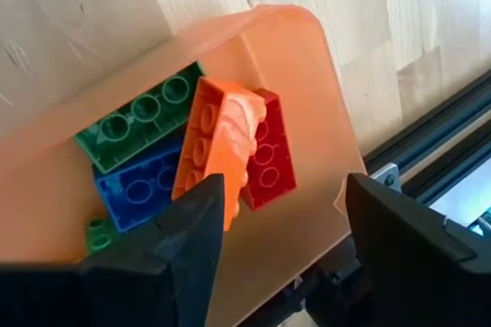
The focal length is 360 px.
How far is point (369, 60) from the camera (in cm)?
24.6
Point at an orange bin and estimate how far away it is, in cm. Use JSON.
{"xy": [3, 210], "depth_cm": 16.7}
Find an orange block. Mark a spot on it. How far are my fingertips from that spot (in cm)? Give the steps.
Where the fingertips would meet: at (291, 190), depth ~ 10.9 cm
Orange block: at (228, 113), depth ~ 14.5 cm
Forward = object depth - fingertip depth = 14.5 - 10.9 = 3.6 cm
Right of the fingertips ~ -2.3 cm
Down from the fingertips ~ -2.5 cm
Straight-line distance = sqrt(forward**2 + right**2 + down**2) = sqrt(3.6**2 + (-2.3)**2 + (-2.5)**2) = 4.9 cm
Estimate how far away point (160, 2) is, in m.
0.172
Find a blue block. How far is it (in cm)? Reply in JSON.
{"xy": [135, 188], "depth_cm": 17.1}
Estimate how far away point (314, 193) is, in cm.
23.5
